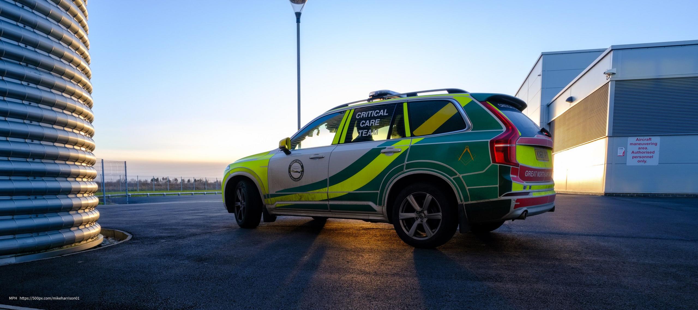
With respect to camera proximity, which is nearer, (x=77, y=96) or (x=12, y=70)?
(x=12, y=70)

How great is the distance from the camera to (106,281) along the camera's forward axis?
327 centimetres

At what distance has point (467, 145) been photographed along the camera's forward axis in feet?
13.9

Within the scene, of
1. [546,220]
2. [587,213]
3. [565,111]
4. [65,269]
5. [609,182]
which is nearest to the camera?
[65,269]

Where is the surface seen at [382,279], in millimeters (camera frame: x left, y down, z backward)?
(-269, 998, -3248)

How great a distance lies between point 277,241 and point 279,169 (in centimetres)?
120

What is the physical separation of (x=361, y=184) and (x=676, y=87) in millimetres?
20895

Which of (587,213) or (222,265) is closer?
(222,265)

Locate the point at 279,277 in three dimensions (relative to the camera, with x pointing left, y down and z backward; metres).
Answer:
(0.58, 1.01, -3.35)

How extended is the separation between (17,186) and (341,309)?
3412mm

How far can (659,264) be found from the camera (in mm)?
3754

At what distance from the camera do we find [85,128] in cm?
486

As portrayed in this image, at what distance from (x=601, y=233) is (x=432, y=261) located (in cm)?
346

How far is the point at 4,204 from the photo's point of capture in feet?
12.3

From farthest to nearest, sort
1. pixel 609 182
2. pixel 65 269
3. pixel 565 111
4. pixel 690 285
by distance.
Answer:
1. pixel 565 111
2. pixel 609 182
3. pixel 65 269
4. pixel 690 285

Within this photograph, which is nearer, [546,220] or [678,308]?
[678,308]

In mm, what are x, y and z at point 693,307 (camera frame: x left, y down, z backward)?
(-2160, 953, -2545)

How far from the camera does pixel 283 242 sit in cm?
514

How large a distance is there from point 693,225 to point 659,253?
3.78 metres

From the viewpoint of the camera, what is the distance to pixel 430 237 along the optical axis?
437cm

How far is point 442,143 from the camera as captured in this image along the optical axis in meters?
4.42

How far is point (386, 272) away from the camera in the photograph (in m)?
3.48

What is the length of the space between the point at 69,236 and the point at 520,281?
4.50m
